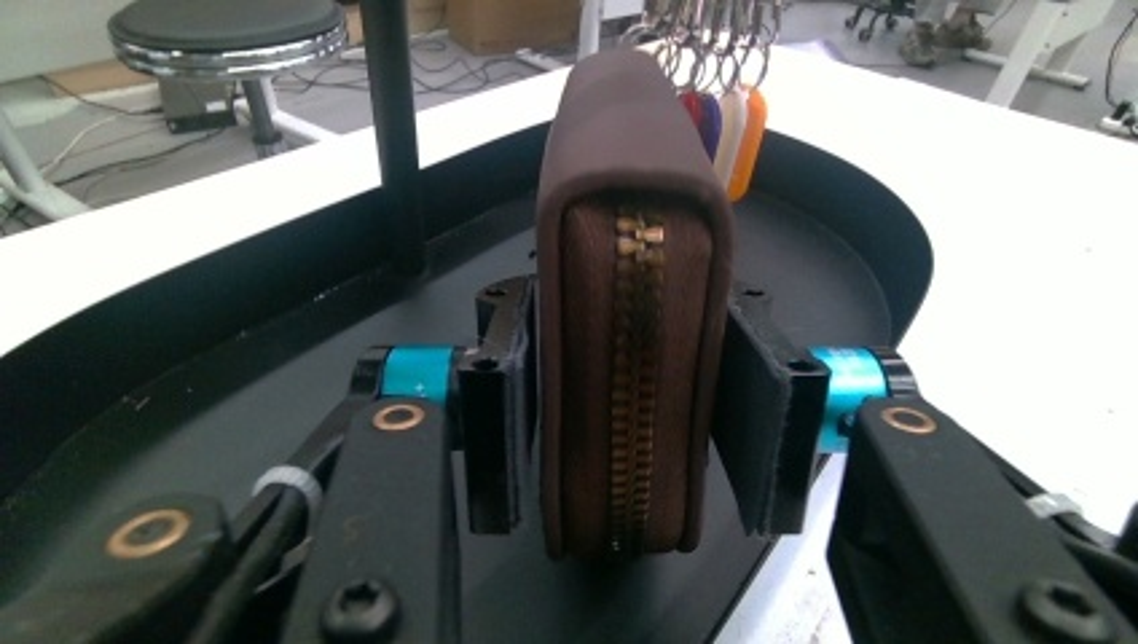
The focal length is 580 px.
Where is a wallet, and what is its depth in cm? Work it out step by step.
Location: (632, 323)
Edges: (538, 304), (726, 304)
Size in pixels = 726 - 538 = 188 px
Actual size ≈ 2.6 cm
Depth = focal length · actual size / size in pixels = 580 · 2.6 / 188 = 8.0 cm
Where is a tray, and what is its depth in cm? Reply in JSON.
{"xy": [199, 390], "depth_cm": 15.8}
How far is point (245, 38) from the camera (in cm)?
77.2
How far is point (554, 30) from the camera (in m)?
2.41
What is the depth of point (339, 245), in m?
0.18
